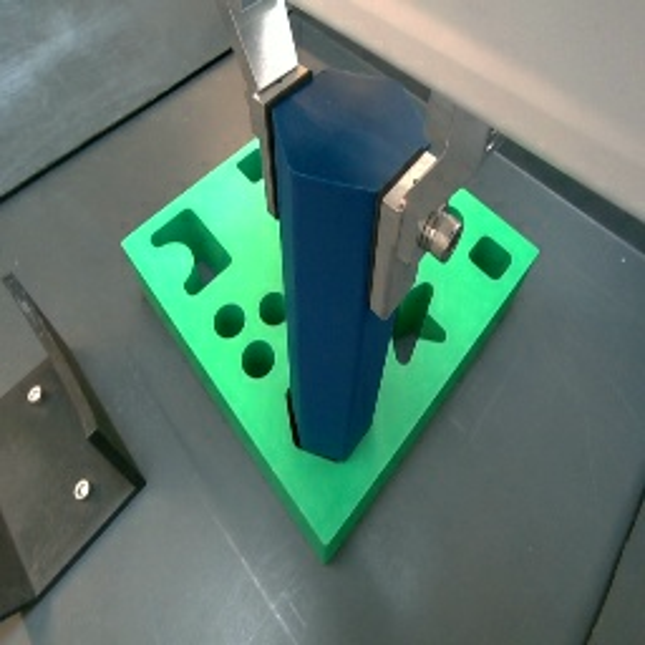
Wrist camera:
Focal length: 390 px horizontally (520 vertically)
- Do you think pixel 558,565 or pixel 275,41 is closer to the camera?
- Pixel 275,41.
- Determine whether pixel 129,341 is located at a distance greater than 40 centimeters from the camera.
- No.
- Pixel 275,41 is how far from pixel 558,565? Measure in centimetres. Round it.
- About 28 centimeters.
